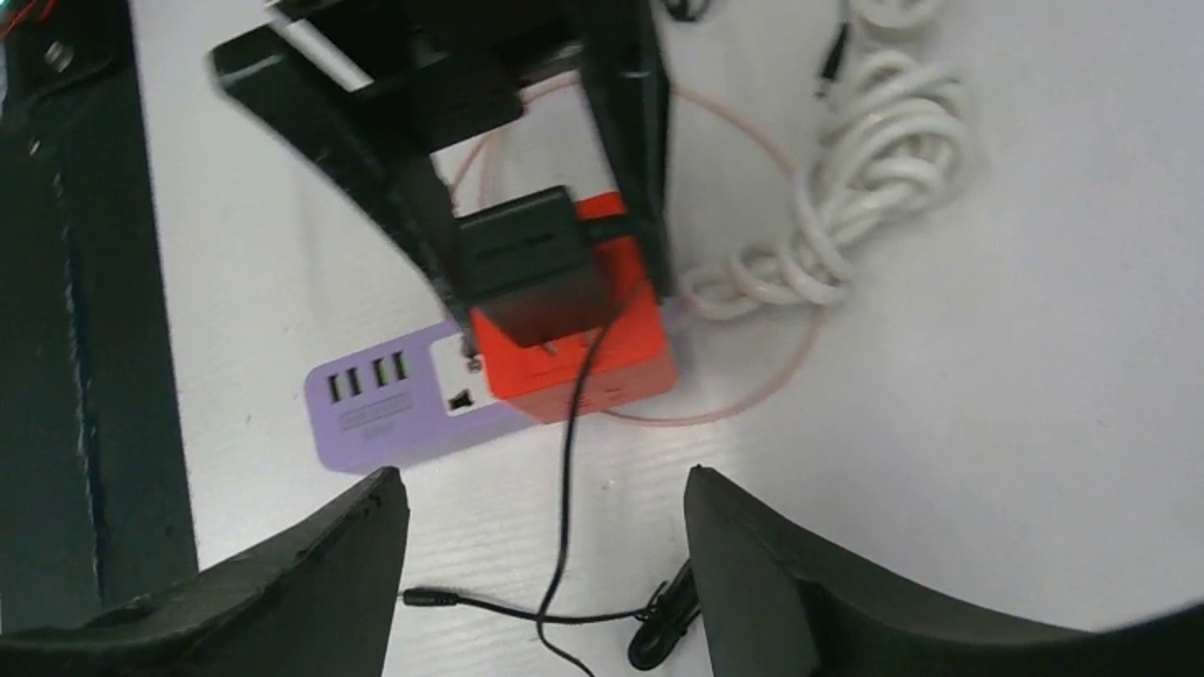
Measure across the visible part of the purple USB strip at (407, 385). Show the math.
True size ≈ 5.3 cm
Edge pixels: (393, 341), (432, 457)
Apparent size = √((432 - 393)² + (457 - 341)²) = 122 px
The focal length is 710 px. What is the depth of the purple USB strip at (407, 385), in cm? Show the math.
Depth = focal length · true size / apparent size = 710 · 5.3 / 122 = 30.8 cm
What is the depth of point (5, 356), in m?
0.412
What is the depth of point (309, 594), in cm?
9.0
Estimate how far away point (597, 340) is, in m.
0.220
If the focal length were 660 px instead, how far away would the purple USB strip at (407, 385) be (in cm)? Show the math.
Depth = focal length · true size / apparent size = 660 · 5.3 / 122 = 28.7 cm
